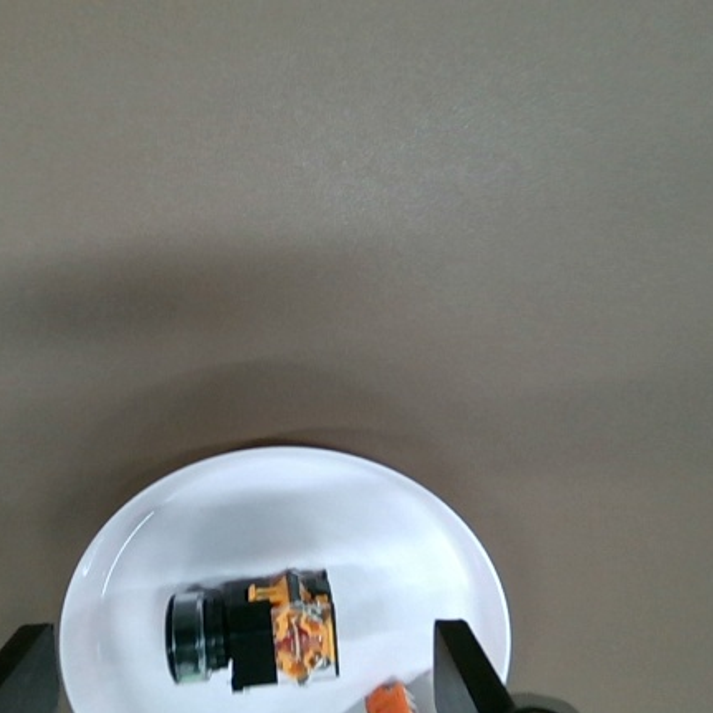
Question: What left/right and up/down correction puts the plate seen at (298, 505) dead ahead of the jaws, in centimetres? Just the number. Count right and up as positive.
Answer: +1.7, +0.4

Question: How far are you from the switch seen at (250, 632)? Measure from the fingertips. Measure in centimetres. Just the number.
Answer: 9.1

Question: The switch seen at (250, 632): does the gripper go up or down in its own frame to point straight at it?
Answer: down

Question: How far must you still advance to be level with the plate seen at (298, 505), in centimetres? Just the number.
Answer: 10.4

